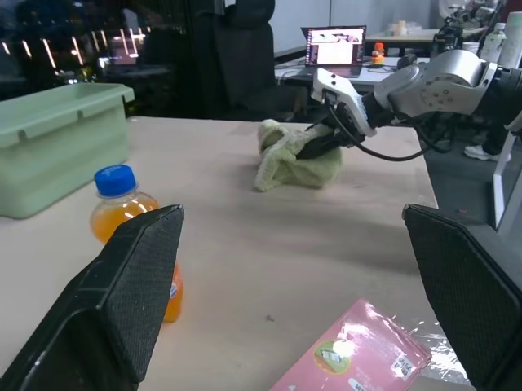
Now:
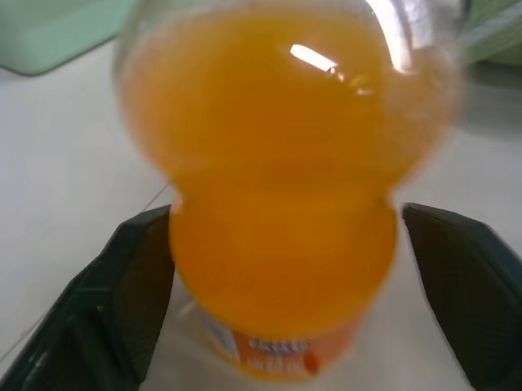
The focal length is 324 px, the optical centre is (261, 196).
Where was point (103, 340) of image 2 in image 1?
on the gripper
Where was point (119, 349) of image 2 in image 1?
on the gripper
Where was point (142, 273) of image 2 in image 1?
on the gripper
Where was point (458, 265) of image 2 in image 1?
on the gripper
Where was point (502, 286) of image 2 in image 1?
on the gripper
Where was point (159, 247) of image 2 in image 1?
on the gripper
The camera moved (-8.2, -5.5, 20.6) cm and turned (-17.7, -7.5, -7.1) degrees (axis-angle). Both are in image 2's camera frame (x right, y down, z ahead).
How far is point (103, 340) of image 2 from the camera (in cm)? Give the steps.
Same point in image 1: it moves with the camera, so can't triangulate
Depth ≈ 6.0 cm
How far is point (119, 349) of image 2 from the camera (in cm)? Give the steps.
Same point in image 1: it moves with the camera, so can't triangulate
Depth ≈ 6.2 cm
